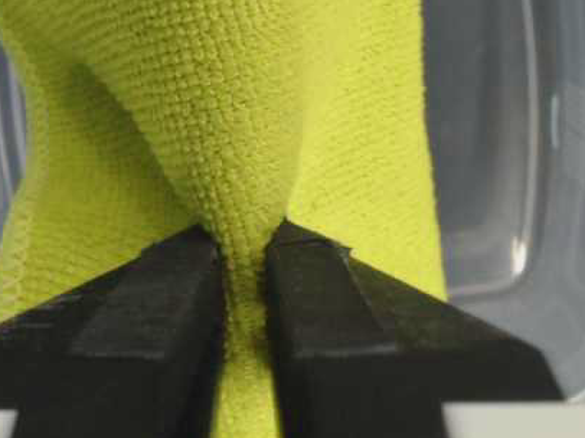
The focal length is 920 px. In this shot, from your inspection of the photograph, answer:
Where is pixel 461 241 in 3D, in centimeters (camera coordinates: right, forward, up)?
(5.5, 30.2, -0.7)

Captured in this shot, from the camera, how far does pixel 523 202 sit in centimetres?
29.7

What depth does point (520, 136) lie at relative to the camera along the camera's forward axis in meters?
0.29

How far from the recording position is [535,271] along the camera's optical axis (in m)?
0.30

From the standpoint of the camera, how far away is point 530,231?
0.30 meters

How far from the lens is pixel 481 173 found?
0.30 meters

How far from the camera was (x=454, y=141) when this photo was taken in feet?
0.96

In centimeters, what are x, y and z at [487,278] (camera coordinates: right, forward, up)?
(6.4, 30.3, -2.0)

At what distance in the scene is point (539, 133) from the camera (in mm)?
290

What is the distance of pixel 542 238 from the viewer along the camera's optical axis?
0.973ft

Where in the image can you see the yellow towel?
(224, 45)
